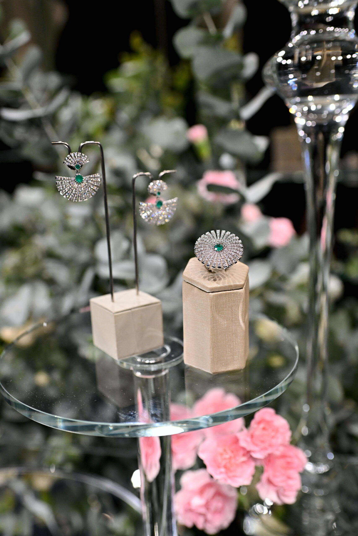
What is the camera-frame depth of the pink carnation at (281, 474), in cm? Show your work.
Opposite edges: (290, 444), (276, 503)
Actual size across the view ≈ 6.6 cm
Size in pixels = sqrt((290 - 276)^2 + (503 - 444)^2) = 61 px
Focal length ≈ 520 px
Depth = focal length * actual size / size in pixels = 520 * 6.6 / 61 = 56.3 cm
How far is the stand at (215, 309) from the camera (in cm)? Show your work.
Opposite edges: (216, 270), (216, 373)
Actual size across the view ≈ 8.5 cm
Size in pixels = 373 - 270 = 103 px
Depth = focal length * actual size / size in pixels = 520 * 8.5 / 103 = 42.9 cm
